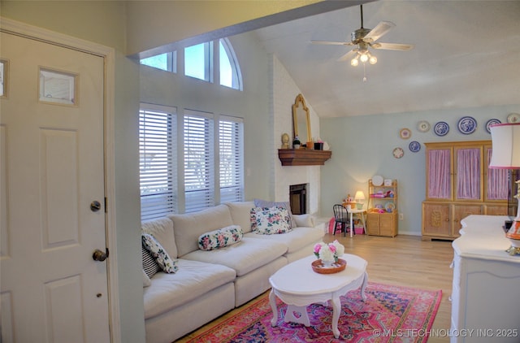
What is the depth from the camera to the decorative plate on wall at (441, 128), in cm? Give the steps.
Edges: (433, 129), (449, 129)
Real span across the view ≈ 30.5 cm
Apparent span = 449 − 433 = 16 px
Focal length ≈ 350 px
Distance from the camera = focal length × real span / apparent span = 350 × 30.5 / 16 = 667.2 cm
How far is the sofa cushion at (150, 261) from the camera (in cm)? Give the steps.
Edges: (141, 247), (159, 271)
Real span across the view ≈ 26.1 cm
Apparent span = √((159 − 141)² + (271 − 247)²) = 30 px
Distance from the camera = focal length × real span / apparent span = 350 × 26.1 / 30 = 304.5 cm
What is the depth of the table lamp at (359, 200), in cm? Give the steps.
Edges: (359, 190), (359, 209)
Real span across the view ≈ 39.0 cm
Apparent span = 209 − 190 = 19 px
Distance from the camera = focal length × real span / apparent span = 350 × 39.0 / 19 = 718.4 cm
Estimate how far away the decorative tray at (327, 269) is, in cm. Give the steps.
Edges: (311, 267), (346, 266)
Real span across the view ≈ 31.7 cm
Apparent span = √((346 − 311)² + (267 − 266)²) = 35 px
Distance from the camera = focal length × real span / apparent span = 350 × 31.7 / 35 = 317.0 cm
